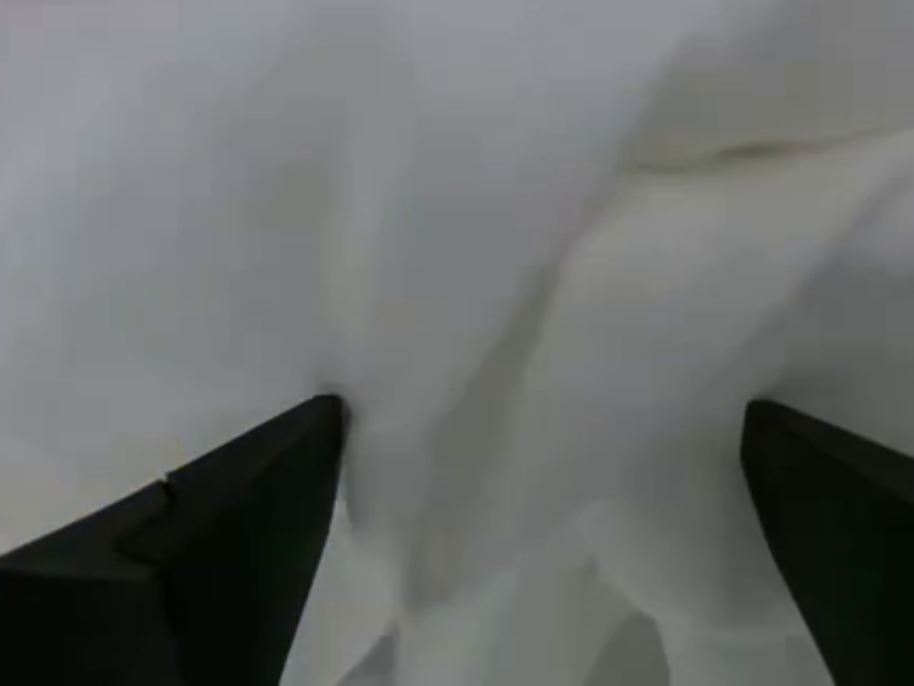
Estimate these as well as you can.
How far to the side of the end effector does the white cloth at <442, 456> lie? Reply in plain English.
About 1.7 cm left, I think.
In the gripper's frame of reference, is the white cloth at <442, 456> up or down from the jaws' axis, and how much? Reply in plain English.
Moving 0.7 cm down aligns it.
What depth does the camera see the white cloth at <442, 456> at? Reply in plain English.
11.4 cm from the camera.
